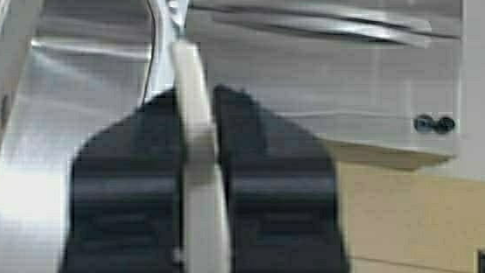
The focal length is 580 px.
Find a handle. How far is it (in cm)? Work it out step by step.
Pixel: (291, 25)
Edge pixels: (213, 16), (430, 38)
Span in the image = √((430 - 213)² + (38 - 16)²) = 218 px
Actual span ≈ 68.9 cm
Distance = focal length · actual span / span in the image = 580 · 68.9 / 218 = 183.3 cm
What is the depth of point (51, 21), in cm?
67.3
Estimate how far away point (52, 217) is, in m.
0.651
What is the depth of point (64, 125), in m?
0.673
